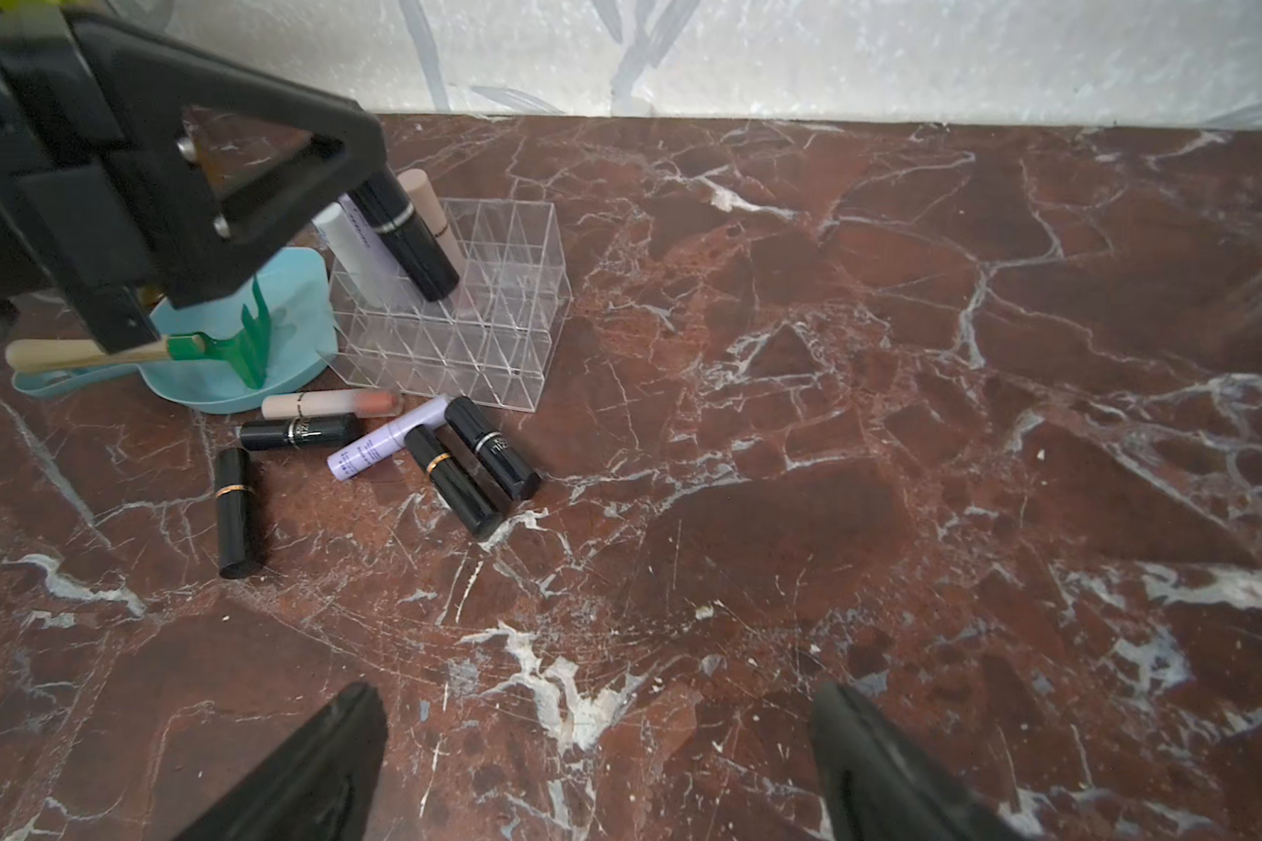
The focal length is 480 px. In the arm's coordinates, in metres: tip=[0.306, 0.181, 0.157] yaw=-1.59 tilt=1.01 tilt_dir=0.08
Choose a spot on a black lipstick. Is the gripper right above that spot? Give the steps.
Black lipstick: pixel (408, 238)
Spot straight below the gripper: (647, 725)
Gap right in the image ≈ -0.086 m
Gap up in the image ≈ 0.166 m
Image right, in the arm's axes = (cos(yaw), sin(yaw)) = (cos(-1.59), sin(-1.59)) = (-0.019, -1.000)
Image up, in the arm's axes = (-sin(yaw), cos(yaw)) = (1.000, -0.019)
Move = gap right * image right + gap up * image up = -0.086 * (-0.019, -1.000) + 0.166 * (1.000, -0.019) = (0.168, 0.083) m
Target = tip + move = (0.306, 0.181) + (0.168, 0.083) = (0.474, 0.264) m
Length of the move = sqrt(0.168^2 + 0.083^2) = 0.187 m
Lined up (within 0.02 m)? 0.187 >= 0.02, so no
